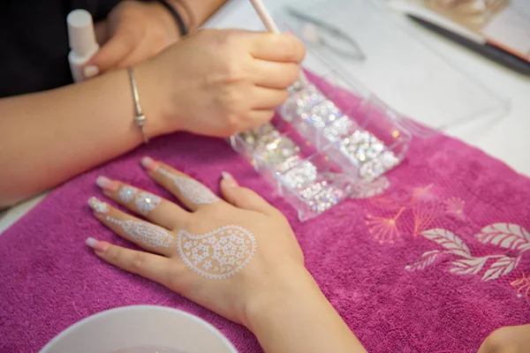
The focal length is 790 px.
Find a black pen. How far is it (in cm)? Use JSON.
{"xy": [480, 48], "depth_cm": 70.6}
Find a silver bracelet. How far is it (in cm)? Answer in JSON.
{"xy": [138, 107], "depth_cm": 60.3}
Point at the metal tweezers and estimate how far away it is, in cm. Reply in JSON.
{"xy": [332, 33], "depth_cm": 72.2}
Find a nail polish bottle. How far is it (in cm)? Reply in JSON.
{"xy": [80, 43], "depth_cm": 60.0}
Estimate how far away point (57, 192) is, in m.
0.602
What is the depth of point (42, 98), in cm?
60.1
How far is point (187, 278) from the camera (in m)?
0.535
